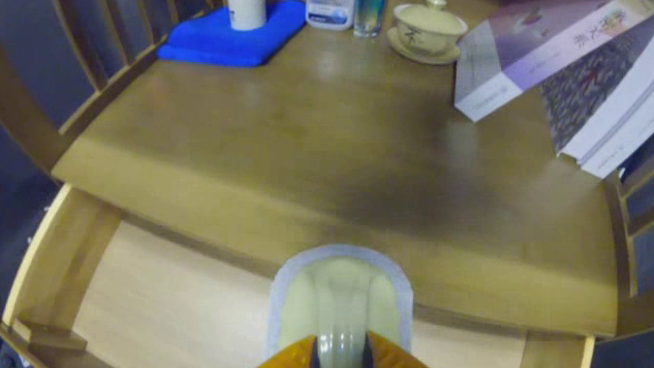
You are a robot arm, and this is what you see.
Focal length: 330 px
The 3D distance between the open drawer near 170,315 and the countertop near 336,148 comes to 9.6 inches.
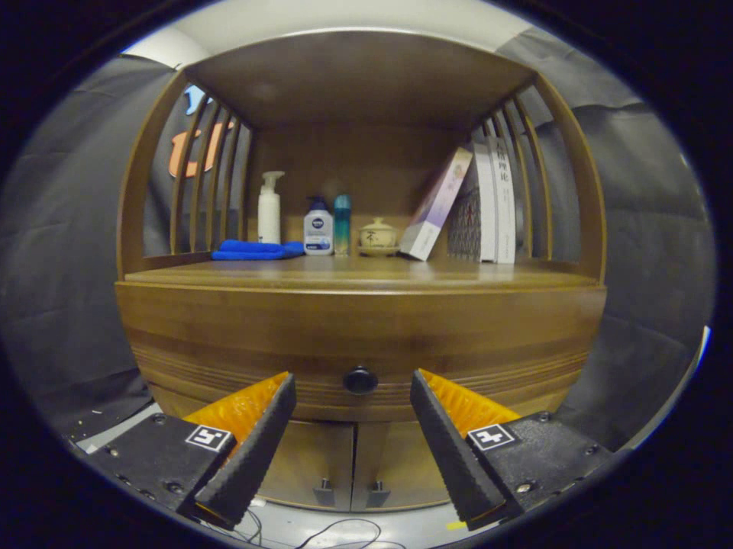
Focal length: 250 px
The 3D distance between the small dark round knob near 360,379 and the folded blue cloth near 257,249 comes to 12.1 inches.
